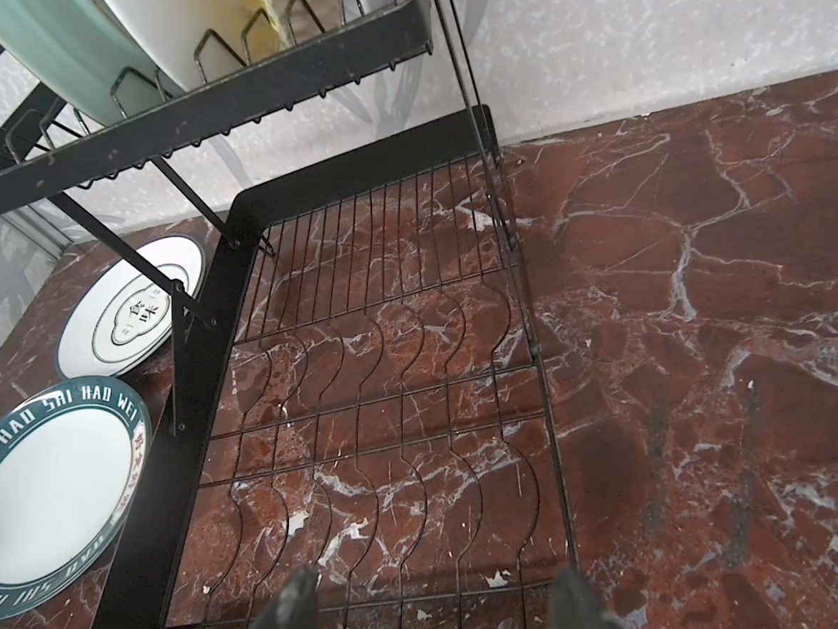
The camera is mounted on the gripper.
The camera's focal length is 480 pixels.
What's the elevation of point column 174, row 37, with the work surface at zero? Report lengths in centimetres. 26.7 centimetres
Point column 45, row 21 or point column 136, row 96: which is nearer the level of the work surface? point column 136, row 96
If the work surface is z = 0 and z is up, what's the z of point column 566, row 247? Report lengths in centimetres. 0.0 centimetres
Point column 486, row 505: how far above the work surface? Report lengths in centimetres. 0.0 centimetres
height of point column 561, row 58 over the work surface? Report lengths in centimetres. 5.1 centimetres
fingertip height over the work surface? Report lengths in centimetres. 22.3 centimetres
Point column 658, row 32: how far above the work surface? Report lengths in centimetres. 5.1 centimetres
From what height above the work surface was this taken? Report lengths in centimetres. 32.4 centimetres
